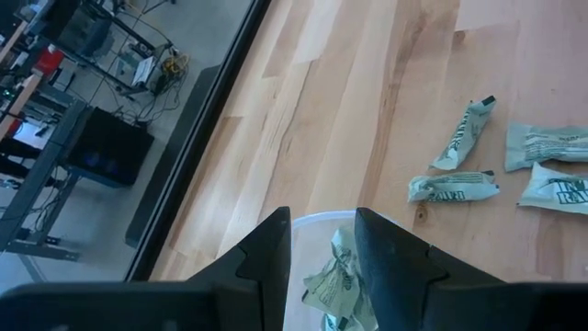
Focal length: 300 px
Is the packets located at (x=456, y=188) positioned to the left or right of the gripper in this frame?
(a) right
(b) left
a
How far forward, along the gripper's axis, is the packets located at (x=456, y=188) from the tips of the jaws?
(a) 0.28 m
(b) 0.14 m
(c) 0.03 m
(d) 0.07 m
d
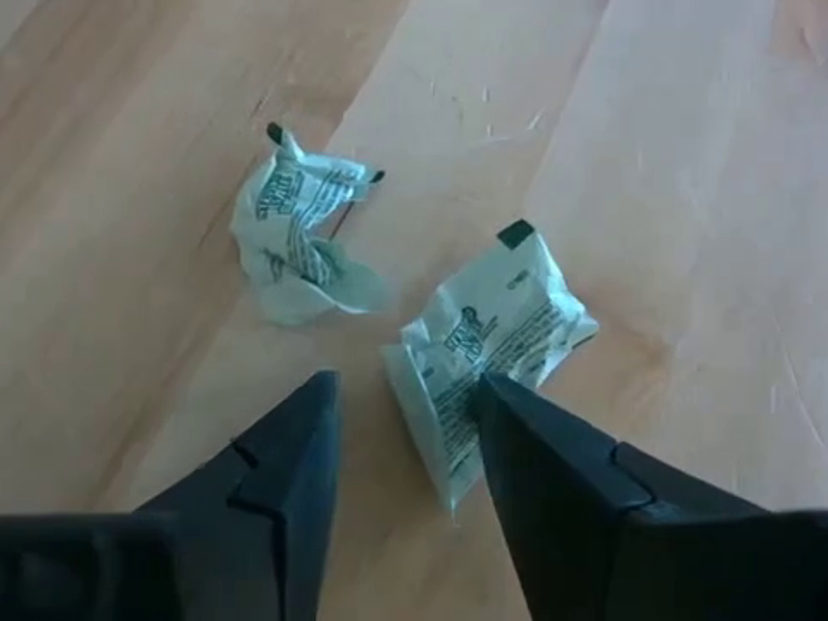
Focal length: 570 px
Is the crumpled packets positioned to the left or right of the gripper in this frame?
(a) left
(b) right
b
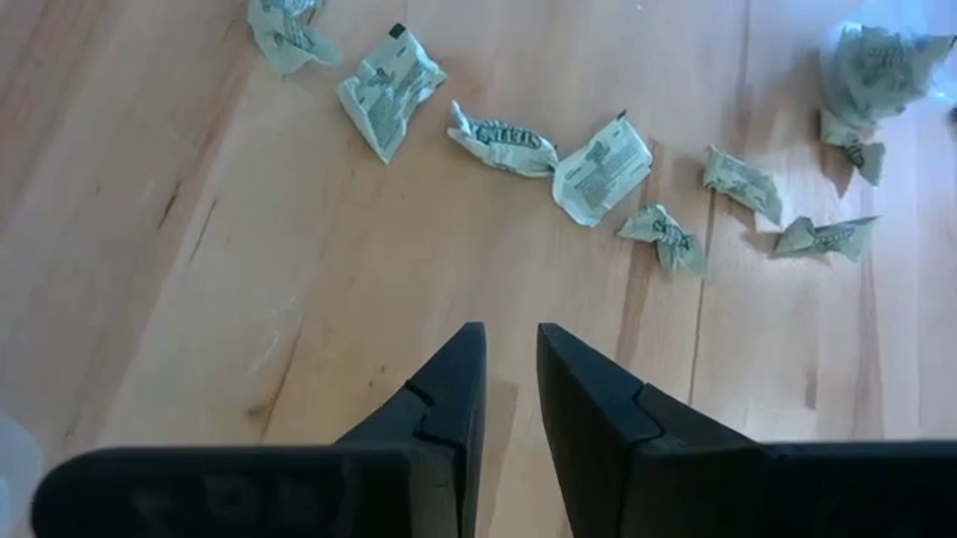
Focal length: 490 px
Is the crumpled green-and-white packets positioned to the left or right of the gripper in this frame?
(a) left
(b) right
a
